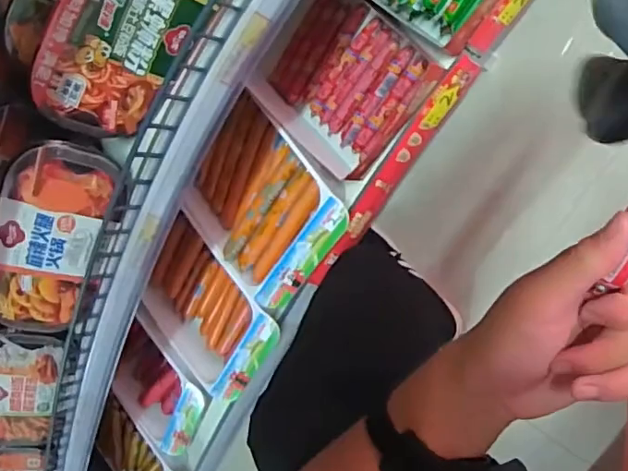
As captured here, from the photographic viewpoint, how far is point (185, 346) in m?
0.991

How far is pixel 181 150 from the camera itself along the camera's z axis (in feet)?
1.742

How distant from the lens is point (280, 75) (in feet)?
2.783

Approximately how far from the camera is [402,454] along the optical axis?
31.9 cm

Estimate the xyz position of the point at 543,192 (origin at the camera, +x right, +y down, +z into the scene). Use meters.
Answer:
(0.360, -0.067, 0.838)

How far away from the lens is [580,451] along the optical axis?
85.3 cm

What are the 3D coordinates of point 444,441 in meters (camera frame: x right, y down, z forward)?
(0.069, 0.123, 0.318)

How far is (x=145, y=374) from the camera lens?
1.159 m

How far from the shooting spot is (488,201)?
0.897 meters

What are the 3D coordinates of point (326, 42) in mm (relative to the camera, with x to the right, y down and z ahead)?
(8, -277, 806)

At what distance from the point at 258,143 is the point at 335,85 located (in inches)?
5.71

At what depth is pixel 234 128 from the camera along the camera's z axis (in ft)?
2.908

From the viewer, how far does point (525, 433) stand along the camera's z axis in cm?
87.1
